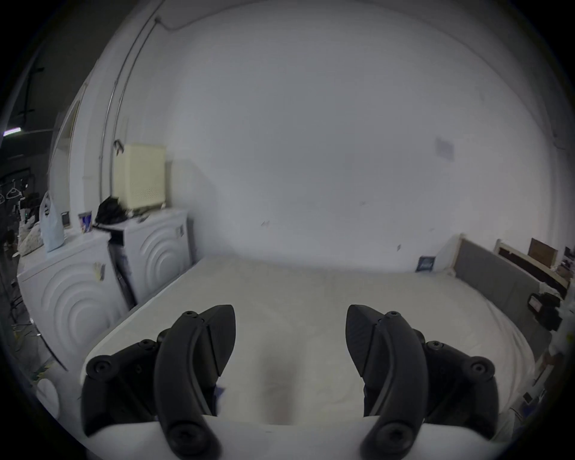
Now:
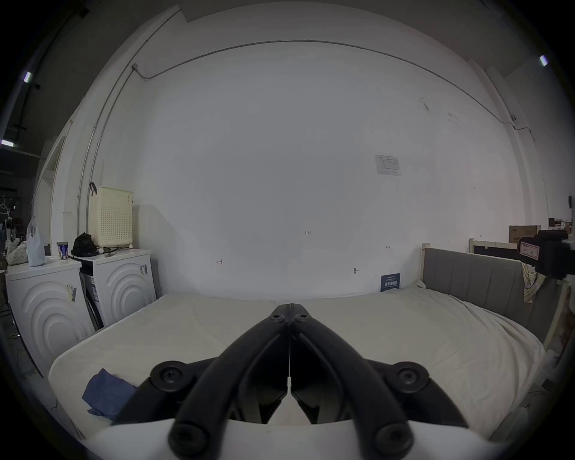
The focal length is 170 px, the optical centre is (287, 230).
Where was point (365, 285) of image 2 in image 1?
[403, 263]
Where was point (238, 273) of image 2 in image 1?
[285, 237]
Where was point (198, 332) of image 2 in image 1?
[252, 303]
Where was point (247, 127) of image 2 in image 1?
[303, 82]
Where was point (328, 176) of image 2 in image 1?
[389, 149]
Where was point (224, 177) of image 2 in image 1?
[277, 133]
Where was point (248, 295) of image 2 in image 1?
[293, 260]
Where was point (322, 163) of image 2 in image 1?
[384, 133]
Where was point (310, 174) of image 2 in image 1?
[371, 143]
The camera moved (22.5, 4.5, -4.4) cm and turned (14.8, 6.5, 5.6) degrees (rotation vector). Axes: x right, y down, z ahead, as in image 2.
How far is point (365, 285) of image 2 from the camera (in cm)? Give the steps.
Same point in image 1: (403, 263)
Lens distortion: too large to triangulate
Estimated depth ~ 114.9 cm
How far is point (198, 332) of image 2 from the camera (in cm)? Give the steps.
Same point in image 1: (252, 303)
Lens distortion: too large to triangulate
Estimated depth ~ 63.8 cm
